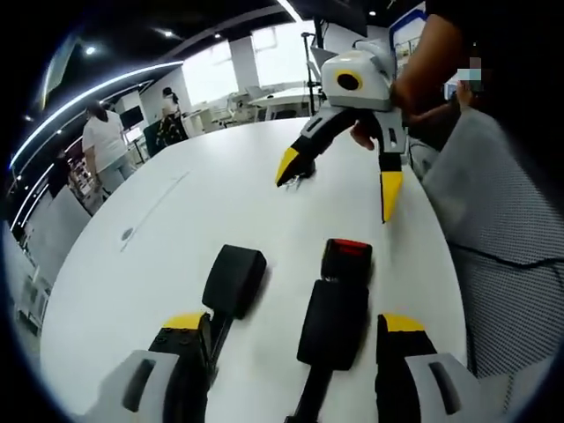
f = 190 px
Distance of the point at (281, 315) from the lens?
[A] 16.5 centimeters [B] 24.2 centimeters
A
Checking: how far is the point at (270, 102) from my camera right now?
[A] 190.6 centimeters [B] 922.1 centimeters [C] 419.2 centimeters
A
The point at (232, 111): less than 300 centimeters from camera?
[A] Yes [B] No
B
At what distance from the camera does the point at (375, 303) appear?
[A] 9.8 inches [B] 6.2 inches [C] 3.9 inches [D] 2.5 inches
B
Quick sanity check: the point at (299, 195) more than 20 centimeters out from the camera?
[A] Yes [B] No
A
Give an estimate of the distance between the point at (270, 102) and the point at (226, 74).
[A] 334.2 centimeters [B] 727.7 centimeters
A
